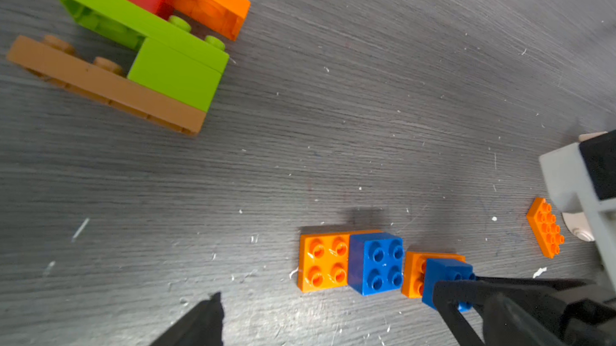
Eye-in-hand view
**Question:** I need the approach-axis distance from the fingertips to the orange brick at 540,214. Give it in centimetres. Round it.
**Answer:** About 20cm.

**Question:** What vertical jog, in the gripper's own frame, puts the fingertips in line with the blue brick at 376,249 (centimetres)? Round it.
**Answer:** Move the gripper 4cm down.

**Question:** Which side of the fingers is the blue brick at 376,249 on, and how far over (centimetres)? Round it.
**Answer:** It's 2cm right.

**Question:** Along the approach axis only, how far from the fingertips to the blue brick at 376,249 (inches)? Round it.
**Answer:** Around 3in forward.

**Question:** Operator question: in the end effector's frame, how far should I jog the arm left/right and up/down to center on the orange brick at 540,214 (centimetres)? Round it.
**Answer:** It's 22cm right and 11cm down.

